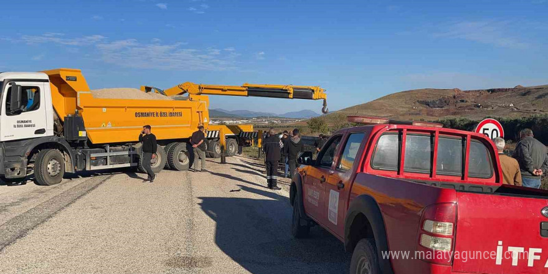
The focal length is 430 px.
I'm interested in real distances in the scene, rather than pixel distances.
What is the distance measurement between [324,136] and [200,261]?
11.9m

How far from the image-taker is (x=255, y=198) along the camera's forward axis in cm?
1090

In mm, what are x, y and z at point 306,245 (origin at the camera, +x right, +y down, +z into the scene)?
(504, 1675, 6672)

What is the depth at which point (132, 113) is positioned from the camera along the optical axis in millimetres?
15195

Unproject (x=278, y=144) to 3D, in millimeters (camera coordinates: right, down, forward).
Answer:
(118, 209, 12656)

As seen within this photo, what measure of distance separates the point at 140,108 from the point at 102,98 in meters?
1.33

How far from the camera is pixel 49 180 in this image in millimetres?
12445

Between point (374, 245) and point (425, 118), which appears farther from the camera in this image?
point (425, 118)

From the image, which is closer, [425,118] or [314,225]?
[314,225]

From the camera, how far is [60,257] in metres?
5.73

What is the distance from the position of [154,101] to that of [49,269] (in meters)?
11.4

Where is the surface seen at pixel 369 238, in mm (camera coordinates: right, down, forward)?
(915, 968, 4141)

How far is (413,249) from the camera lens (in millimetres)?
3285

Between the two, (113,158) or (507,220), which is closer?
(507,220)

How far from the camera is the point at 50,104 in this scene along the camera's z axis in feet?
42.1

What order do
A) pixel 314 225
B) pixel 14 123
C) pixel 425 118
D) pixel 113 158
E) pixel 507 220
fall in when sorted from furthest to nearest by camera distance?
pixel 425 118
pixel 113 158
pixel 14 123
pixel 314 225
pixel 507 220

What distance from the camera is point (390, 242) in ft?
11.9

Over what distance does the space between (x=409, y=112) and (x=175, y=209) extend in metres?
70.3

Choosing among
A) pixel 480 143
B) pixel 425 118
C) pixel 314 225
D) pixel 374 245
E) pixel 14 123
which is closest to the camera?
pixel 374 245

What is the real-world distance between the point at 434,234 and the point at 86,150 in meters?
12.8

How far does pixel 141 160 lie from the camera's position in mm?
14570

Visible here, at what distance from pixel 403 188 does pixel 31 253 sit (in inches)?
198

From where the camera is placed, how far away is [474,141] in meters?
5.02
